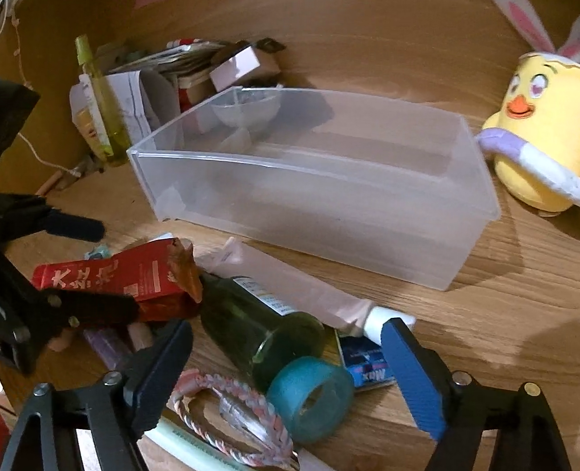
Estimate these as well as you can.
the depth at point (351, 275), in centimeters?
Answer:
Looks like 18.1 centimeters.
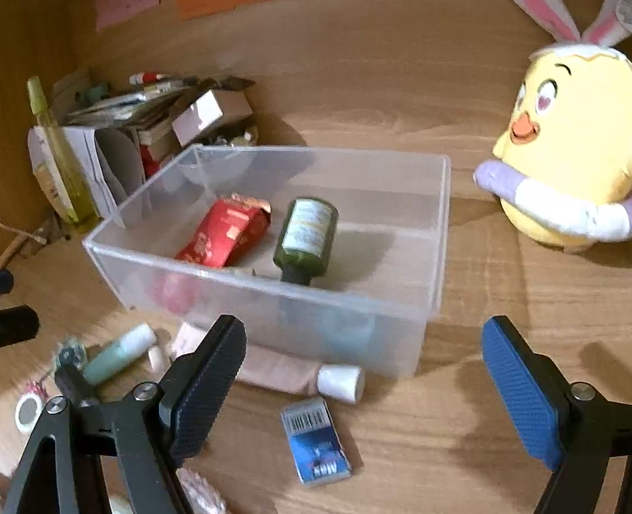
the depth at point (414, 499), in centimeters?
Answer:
Looks like 14.3 centimeters.
